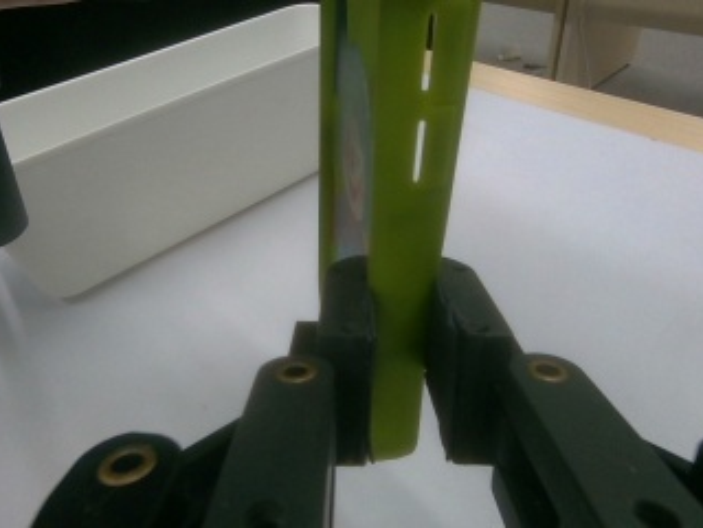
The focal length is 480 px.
Operator: Need depth of pixel (x=392, y=507) from the camera.
1. 18.8 cm
2. 30.2 cm
Robot: 1
Operator: Who is nearer to the camera, the case at (x=398, y=166) or the white bin at (x=163, y=141)?
1. the white bin
2. the case
Robot: 2
Operator: How much distance separates the camera from pixel (x=286, y=311)?
1. 49.5 cm
2. 27.1 cm
Robot: 2
Operator: How far off is pixel (x=139, y=214) from whoever took this picture?
1. 61.6 cm
2. 29.0 cm
Robot: 2
Operator: What depth would a depth sensor at the camera report for pixel (x=233, y=115)?
1. 29.6 cm
2. 64.0 cm
Robot: 1
Operator: How far is pixel (x=172, y=309) from me, looking through this camera?
1. 15.7 cm
2. 91.2 cm
3. 50.7 cm
4. 28.2 cm
Robot: 4
